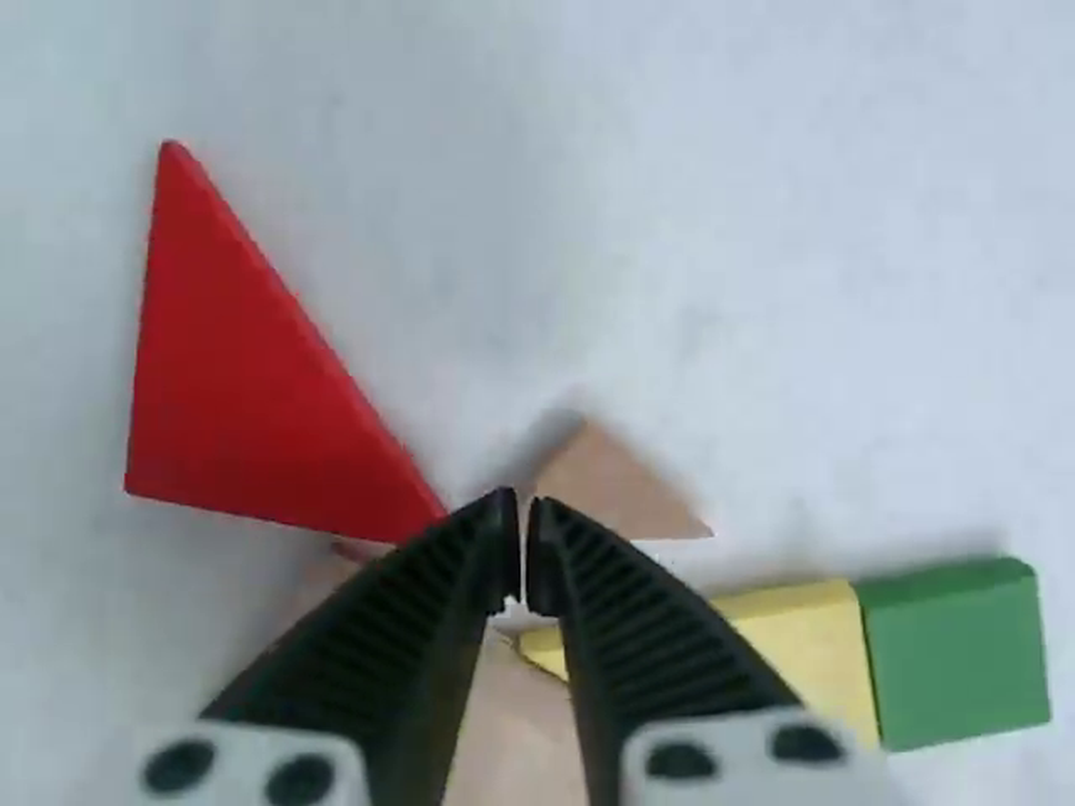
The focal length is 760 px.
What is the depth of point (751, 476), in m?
0.157
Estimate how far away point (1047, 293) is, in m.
0.151
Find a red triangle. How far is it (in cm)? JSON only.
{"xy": [237, 378], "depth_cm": 14.7}
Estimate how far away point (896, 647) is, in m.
0.155
